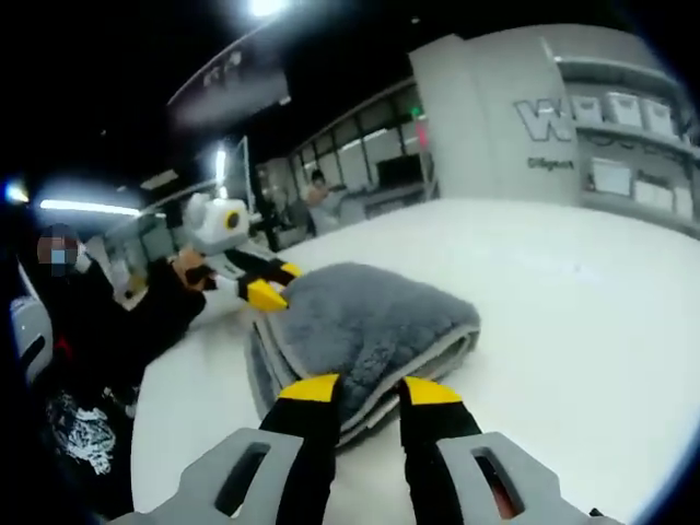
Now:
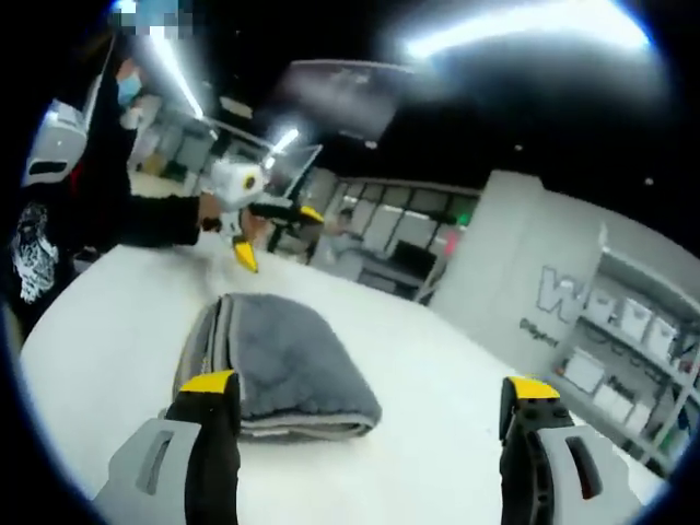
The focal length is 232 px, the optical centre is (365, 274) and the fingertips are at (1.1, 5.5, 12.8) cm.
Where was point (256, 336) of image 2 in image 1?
[306, 324]
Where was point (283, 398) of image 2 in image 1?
[369, 368]
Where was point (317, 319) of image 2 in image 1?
[354, 267]
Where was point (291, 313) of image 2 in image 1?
[326, 278]
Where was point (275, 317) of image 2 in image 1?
[313, 293]
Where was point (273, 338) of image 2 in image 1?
[324, 313]
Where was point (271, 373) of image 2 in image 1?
[342, 350]
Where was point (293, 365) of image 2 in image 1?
[359, 324]
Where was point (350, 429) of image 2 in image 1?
[458, 348]
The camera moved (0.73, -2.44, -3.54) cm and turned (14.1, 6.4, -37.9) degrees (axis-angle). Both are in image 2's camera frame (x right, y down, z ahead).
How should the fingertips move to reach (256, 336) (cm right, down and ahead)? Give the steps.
Match in image 1: (306, 324)
Lens distortion: too large to triangulate
Depth by eye ≈ 20.2 cm
Right of the camera ≈ -10.6 cm
Down from the camera ≈ 6.1 cm
From the fingertips = (right, down, depth) - fingertips = (-10.6, 6.1, 20.2) - (1.1, 5.5, 12.8) = (-11.7, 0.6, 7.4) cm
Would the fingertips close on that exact spot? no
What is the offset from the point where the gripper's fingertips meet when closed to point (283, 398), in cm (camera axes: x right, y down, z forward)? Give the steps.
Match in image 1: (369, 368)
Lens distortion: too large to triangulate
Depth by eye ≈ 14.8 cm
Right of the camera ≈ -6.2 cm
Down from the camera ≈ 9.3 cm
From the fingertips = (right, down, depth) - fingertips = (-6.2, 9.3, 14.8) - (1.1, 5.5, 12.8) = (-7.3, 3.8, 2.0) cm
Would the fingertips close on that exact spot? no
